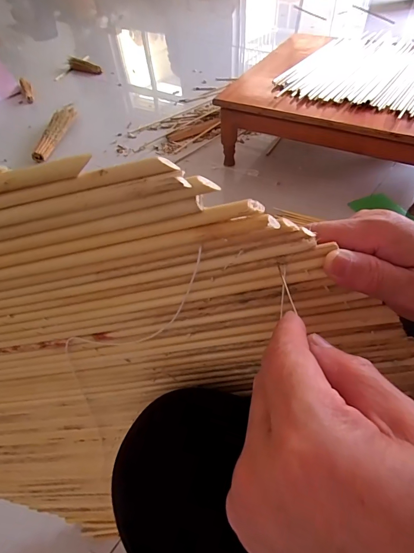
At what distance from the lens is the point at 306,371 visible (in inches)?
4.54

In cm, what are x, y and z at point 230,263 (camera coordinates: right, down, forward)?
(1.3, -0.8, 18.9)

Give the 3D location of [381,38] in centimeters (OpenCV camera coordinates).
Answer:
(65.5, -89.1, 123.0)

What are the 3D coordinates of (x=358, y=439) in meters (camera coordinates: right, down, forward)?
(0.044, 0.047, 0.095)

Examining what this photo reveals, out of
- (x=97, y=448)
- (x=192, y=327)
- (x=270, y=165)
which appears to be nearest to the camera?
(x=192, y=327)

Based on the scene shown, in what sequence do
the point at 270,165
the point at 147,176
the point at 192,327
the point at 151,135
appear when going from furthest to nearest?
the point at 151,135 > the point at 270,165 > the point at 192,327 > the point at 147,176

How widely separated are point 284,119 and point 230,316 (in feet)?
2.981

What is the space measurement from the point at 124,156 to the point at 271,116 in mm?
596

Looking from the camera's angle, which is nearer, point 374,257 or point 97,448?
point 374,257

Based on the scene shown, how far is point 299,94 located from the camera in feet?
3.241

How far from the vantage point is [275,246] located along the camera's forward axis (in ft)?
0.592

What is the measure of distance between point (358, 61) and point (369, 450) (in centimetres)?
140.8

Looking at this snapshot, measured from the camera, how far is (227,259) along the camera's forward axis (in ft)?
0.613

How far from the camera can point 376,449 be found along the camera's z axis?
9.4 centimetres

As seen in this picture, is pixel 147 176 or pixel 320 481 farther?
pixel 147 176

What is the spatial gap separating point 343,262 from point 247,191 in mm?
1005

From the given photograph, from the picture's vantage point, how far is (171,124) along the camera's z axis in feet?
4.591

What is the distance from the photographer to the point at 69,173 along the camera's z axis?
6.08 inches

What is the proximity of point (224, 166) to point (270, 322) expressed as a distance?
106.9 cm

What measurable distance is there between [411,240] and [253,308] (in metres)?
0.096

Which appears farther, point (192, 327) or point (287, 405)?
point (192, 327)

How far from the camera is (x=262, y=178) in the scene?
1.134 m

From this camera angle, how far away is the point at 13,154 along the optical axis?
4.335 ft
